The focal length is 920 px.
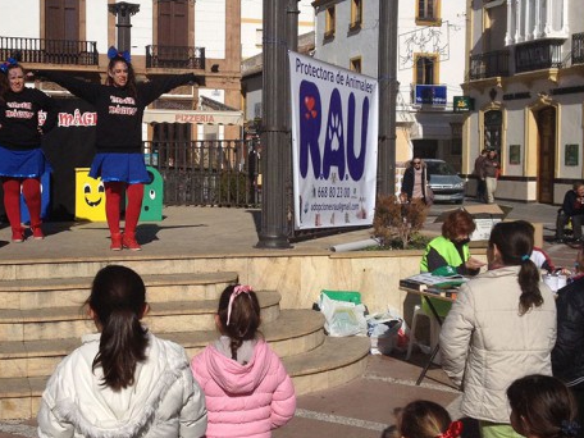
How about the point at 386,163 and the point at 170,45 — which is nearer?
the point at 386,163

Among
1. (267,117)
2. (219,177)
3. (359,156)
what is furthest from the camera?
(219,177)

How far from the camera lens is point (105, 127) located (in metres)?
8.31

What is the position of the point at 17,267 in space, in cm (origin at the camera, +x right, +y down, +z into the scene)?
(-231, 40, 763)

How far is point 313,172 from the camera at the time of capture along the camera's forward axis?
965 centimetres

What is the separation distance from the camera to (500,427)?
4363 millimetres

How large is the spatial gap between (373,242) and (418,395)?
9.14ft

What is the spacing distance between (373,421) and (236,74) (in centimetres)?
3110

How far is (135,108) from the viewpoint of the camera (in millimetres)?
8364

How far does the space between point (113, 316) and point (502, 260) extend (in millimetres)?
2253

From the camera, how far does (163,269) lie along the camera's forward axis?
807cm

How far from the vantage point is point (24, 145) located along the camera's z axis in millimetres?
9114

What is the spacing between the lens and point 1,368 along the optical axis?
6.45 meters

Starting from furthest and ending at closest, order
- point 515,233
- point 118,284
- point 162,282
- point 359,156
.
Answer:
point 359,156
point 162,282
point 515,233
point 118,284

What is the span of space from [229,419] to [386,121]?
825 centimetres

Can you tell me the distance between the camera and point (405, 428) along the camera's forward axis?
315cm

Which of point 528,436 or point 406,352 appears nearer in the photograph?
point 528,436

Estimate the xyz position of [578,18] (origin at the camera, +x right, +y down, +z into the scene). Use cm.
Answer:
(928, -651, 3069)

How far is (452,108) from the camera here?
4086cm

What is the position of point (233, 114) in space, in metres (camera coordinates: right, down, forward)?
(-1.80, -3.22, 28.45)

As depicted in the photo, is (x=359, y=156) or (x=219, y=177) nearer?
(x=359, y=156)

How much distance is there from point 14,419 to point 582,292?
3.73 metres

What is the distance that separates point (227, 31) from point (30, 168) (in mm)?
28028
